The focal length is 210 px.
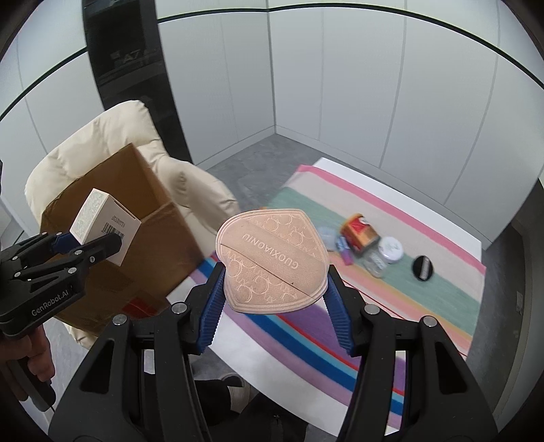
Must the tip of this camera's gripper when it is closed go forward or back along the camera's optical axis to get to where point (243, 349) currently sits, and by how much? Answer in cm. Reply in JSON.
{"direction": "forward", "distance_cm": 14.6}

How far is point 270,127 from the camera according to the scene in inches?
62.69

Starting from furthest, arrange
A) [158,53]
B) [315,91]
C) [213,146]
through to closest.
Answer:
[213,146]
[315,91]
[158,53]

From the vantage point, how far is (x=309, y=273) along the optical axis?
10.5 cm

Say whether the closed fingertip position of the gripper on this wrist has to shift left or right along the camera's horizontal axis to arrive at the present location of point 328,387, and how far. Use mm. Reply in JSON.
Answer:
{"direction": "right", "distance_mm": 82}

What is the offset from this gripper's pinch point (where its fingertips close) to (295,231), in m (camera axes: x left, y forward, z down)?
(-0.012, -0.009, -0.027)

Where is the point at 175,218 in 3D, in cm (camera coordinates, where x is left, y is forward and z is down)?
(13.9, 27.6, 0.6)

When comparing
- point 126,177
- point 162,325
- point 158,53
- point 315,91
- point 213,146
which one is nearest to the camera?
point 162,325

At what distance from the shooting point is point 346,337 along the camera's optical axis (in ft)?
0.219

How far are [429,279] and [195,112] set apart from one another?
4.271 feet

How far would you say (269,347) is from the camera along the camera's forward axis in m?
0.277

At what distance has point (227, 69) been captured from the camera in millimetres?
1033

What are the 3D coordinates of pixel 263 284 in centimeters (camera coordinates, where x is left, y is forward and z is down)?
(0.5, 10.3, 3.6)

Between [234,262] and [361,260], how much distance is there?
325 mm

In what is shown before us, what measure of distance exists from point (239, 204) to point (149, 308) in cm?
85.4

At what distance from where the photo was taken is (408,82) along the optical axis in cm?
70.4

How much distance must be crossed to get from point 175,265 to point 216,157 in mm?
1177

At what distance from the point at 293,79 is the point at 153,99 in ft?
2.936

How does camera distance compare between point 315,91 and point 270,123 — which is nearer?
point 315,91

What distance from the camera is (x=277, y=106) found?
146.6cm

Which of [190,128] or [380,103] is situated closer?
[380,103]

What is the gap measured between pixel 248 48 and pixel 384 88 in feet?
2.844

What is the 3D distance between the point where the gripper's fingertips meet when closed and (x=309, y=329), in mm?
226

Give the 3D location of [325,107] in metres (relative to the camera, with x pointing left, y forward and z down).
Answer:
(-0.333, 1.179, -0.675)

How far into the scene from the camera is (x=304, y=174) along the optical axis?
0.543 meters

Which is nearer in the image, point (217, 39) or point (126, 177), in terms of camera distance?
point (126, 177)

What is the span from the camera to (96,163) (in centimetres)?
46.2
